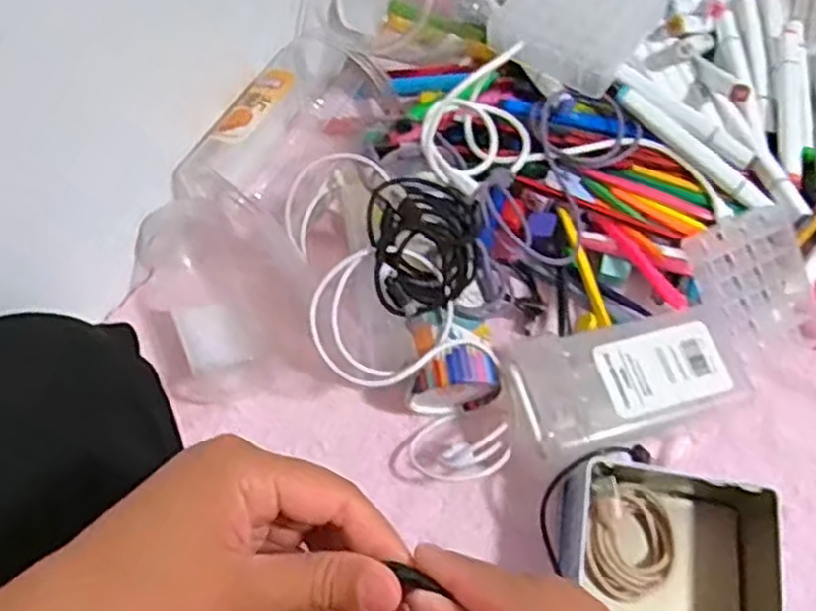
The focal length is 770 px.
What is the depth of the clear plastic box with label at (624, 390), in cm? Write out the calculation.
Endpoints: (514, 420), (728, 339)
Physical span ≈ 15.4 cm
Span in the image = √((728 - 514)² + (420 - 339)²) = 229 px
Depth = focal length · physical span / span in the image = 770 · 15.4 / 229 = 51.8 cm
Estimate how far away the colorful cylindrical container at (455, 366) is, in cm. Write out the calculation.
Endpoints: (439, 311), (439, 414)
Physical span ≈ 7.0 cm
Span in the image = 414 - 311 = 103 px
Depth = focal length · physical span / span in the image = 770 · 7.0 / 103 = 52.3 cm
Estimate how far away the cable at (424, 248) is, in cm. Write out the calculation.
Endpoints: (414, 177), (414, 317)
Physical span ≈ 9.1 cm
Span in the image = 317 - 177 = 140 px
Depth = focal length · physical span / span in the image = 770 · 9.1 / 140 = 50.0 cm
